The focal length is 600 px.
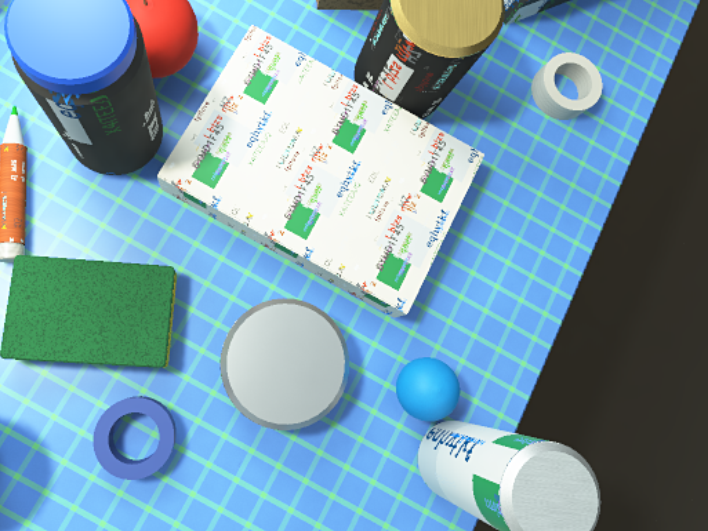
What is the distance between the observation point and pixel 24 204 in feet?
1.282

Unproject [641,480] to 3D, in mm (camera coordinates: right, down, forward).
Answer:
(368, 278, 830)

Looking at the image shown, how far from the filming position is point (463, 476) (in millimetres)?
353

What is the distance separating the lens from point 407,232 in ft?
1.397

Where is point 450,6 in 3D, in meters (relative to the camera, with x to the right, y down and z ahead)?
(0.058, -0.159, 0.373)

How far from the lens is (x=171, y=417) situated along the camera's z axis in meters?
0.395

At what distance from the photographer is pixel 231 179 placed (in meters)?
0.404

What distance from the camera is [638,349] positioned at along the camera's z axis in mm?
979

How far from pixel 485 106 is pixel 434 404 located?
0.794ft

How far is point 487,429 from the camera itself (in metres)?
0.377

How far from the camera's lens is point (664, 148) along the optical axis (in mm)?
1239

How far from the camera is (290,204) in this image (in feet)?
1.346

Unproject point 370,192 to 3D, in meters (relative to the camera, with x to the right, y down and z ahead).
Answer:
(0.011, -0.052, 0.425)
